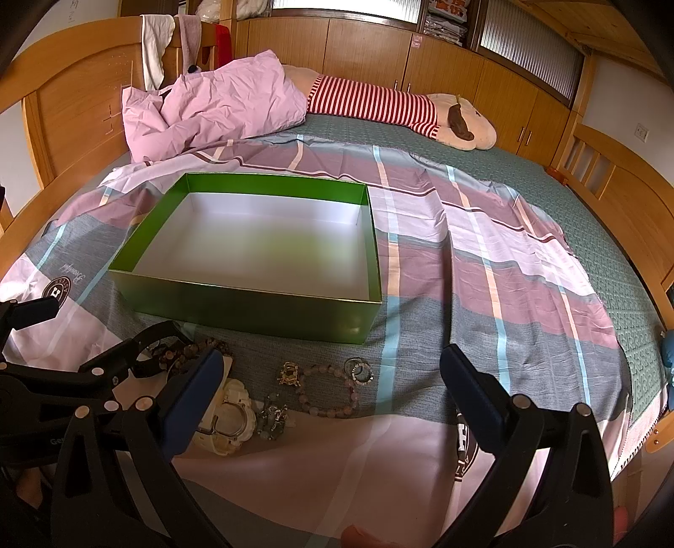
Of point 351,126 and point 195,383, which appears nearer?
point 195,383

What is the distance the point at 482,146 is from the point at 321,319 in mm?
1070

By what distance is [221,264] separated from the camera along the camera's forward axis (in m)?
0.31

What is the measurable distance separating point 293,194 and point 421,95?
976 mm

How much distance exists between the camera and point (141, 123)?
44.1 cm

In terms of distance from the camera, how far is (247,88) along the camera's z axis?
570 mm

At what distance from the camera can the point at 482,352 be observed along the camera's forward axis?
26.3cm

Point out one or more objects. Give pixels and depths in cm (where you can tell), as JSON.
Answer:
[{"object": "gold charm", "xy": [290, 374], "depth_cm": 22.7}, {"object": "open green box", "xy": [253, 310], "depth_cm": 22.1}, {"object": "white watch", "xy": [230, 415], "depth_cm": 19.1}, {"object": "pink bead bracelet", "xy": [333, 390]}]

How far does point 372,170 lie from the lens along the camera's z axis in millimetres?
551

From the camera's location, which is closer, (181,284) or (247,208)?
(181,284)

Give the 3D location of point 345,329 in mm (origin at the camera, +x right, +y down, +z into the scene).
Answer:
(12, 52, 239)

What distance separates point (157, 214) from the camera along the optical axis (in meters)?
0.28

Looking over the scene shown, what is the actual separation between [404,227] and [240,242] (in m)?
0.26

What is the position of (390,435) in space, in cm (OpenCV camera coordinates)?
(5.2, 14.4, 19.7)

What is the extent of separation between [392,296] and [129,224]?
41.5 centimetres

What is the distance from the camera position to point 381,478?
0.17 metres

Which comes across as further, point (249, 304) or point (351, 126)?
point (351, 126)

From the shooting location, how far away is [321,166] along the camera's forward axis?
0.53 m
